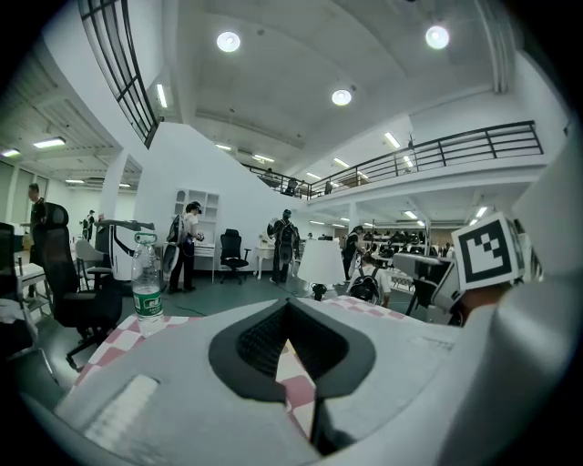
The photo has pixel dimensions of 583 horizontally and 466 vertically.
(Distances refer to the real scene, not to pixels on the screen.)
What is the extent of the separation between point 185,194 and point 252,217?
1.69 m

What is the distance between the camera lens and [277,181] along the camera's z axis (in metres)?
5.75

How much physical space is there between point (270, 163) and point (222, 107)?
13.820 feet

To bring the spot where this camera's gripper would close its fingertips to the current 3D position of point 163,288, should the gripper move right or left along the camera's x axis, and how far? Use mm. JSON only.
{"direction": "left", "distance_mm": 2126}

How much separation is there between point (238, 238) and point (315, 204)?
12.032 feet

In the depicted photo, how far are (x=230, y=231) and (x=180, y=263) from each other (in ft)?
4.55

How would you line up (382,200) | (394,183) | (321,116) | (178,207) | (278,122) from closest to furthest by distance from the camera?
1. (178,207)
2. (394,183)
3. (382,200)
4. (321,116)
5. (278,122)

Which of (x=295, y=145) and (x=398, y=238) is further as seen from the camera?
(x=295, y=145)

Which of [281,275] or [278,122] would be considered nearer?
[281,275]

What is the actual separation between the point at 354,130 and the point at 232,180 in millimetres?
4536

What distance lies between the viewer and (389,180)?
2983 millimetres

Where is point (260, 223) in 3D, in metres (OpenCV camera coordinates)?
(-0.694, -0.190, 3.650)

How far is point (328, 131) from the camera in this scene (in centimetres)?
494.2

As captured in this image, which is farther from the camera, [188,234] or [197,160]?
[197,160]

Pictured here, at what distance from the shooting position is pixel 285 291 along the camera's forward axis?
8.805 ft

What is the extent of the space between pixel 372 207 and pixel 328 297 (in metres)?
3.54

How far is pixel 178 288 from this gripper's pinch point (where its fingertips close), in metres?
2.79

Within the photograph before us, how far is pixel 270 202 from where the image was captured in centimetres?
379.9

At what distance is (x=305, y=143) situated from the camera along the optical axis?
642.3 centimetres

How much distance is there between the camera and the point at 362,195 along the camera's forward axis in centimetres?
378.7

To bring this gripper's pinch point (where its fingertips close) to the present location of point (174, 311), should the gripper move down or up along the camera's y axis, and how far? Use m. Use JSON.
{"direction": "down", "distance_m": 1.012}

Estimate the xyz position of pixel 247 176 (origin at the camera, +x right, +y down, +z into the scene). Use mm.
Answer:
(-1036, -1429, 3409)

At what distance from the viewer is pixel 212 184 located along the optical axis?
294.2cm

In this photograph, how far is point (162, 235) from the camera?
2368mm

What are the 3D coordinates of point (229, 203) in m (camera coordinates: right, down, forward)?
(-1.393, -0.655, 3.158)

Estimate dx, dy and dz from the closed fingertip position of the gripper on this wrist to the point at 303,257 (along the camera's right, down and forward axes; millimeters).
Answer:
(66, 65, 491)

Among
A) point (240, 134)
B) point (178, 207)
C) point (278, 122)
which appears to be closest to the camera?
point (178, 207)
